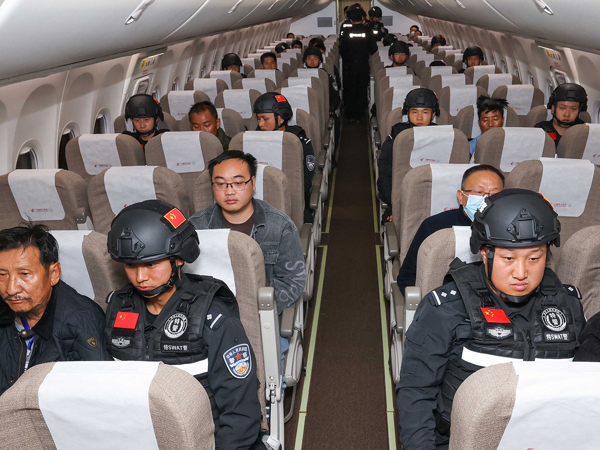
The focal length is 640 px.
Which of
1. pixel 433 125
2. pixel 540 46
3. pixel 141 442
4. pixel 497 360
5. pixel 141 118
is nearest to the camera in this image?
pixel 141 442

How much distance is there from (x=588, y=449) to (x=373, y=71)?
1131cm

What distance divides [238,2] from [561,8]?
4.47 metres

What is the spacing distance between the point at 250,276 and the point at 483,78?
6.78 meters

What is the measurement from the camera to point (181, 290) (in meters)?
2.88

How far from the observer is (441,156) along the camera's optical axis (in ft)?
17.6

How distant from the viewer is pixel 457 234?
3170 mm

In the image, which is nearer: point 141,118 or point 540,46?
point 141,118

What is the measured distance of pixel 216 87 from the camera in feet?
31.7

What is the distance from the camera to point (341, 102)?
1358 centimetres

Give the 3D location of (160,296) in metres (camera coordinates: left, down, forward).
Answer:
(0.60, 0.31, 2.89)

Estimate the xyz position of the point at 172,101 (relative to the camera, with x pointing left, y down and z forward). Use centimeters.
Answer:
(169, -165, 877)

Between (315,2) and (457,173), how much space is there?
16.7 metres

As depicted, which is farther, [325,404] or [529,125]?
[529,125]

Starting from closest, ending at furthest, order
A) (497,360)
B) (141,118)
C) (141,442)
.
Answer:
(141,442) → (497,360) → (141,118)

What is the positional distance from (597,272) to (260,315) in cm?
169

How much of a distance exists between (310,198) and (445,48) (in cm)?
1090

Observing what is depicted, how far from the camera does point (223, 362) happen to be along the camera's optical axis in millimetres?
2693

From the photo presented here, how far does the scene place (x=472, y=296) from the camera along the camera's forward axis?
102 inches

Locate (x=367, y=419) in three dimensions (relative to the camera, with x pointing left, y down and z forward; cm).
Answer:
(-46, 129, 422)

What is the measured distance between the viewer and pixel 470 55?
38.4 feet

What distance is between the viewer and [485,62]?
14.4 metres

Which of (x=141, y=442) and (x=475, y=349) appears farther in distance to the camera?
(x=475, y=349)
